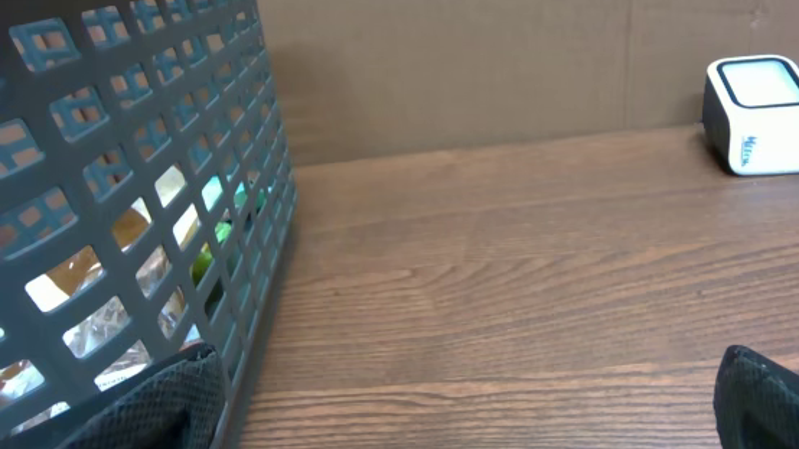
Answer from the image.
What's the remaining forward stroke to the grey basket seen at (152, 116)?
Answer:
Moving straight along its axis, the tool tip reaches the level of the grey basket seen at (152, 116) after 0.125m.
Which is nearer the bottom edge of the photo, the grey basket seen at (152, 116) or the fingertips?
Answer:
The fingertips are nearer the bottom of the photo than the grey basket seen at (152, 116).
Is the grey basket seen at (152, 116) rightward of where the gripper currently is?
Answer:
no
